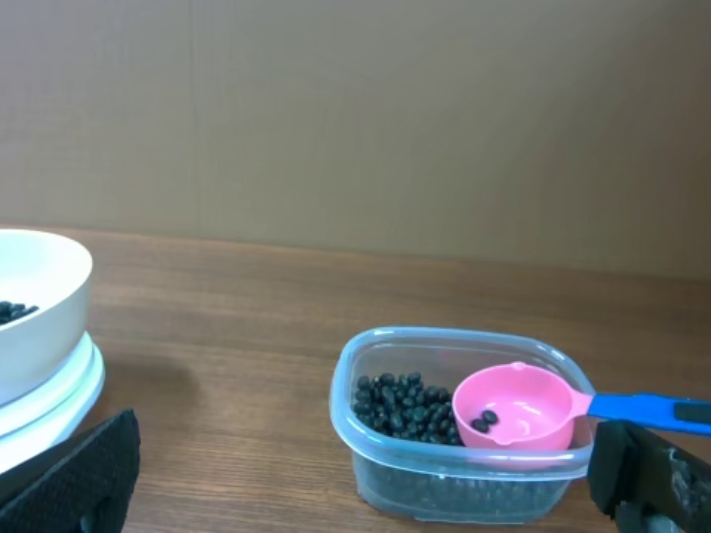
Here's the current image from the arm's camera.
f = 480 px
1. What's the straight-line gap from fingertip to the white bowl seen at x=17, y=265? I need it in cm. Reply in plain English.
Straight-line range from the fingertips to the white bowl seen at x=17, y=265: 38.9 cm.
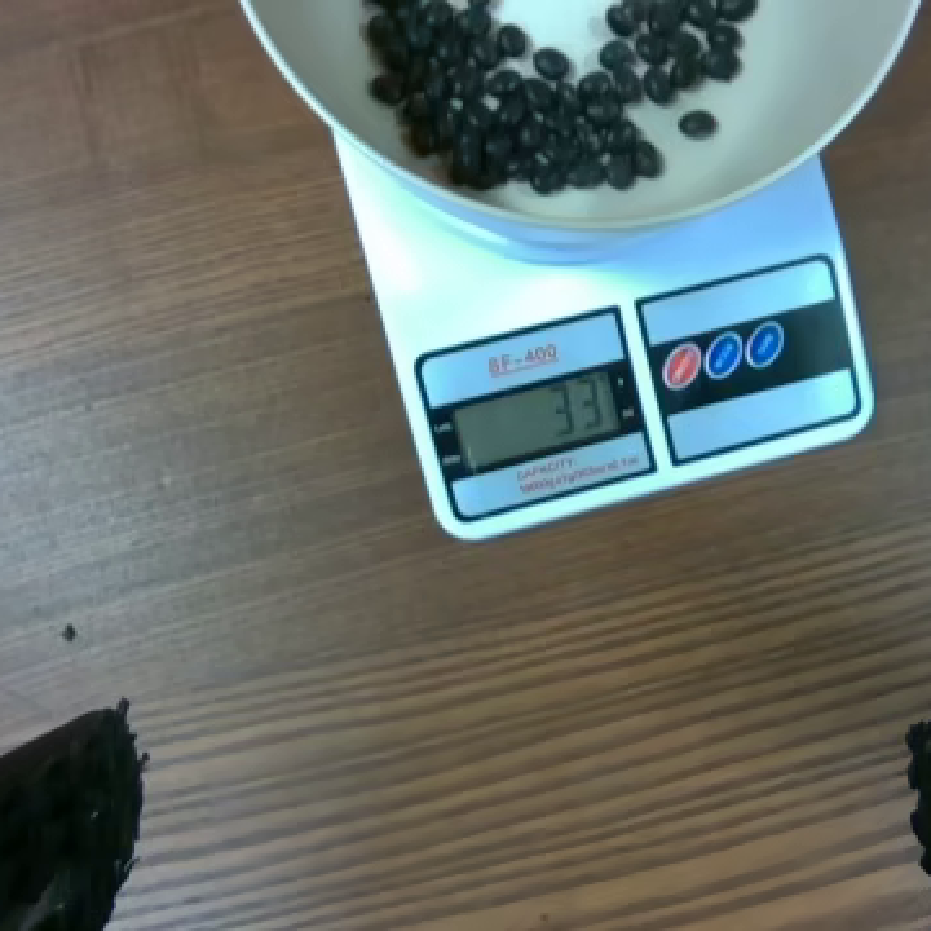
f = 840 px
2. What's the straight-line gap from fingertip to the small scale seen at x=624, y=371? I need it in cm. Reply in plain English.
Straight-line range from the fingertips to the small scale seen at x=624, y=371: 19.0 cm.
